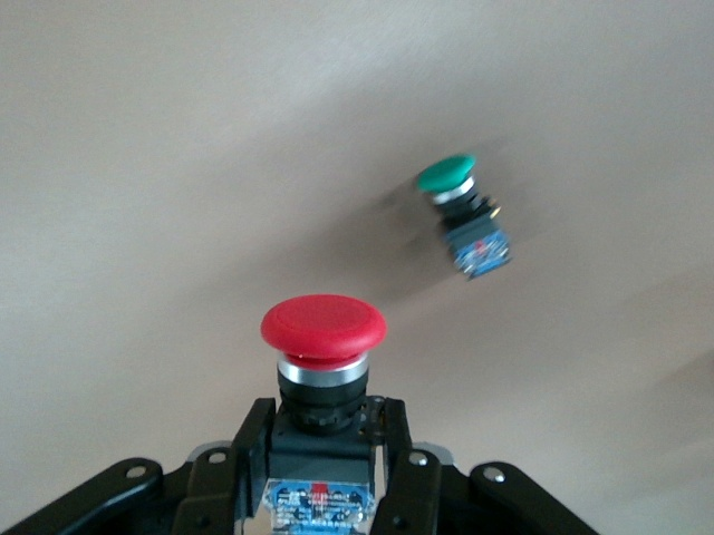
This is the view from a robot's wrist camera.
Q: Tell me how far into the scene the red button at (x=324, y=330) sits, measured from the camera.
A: About 133 mm
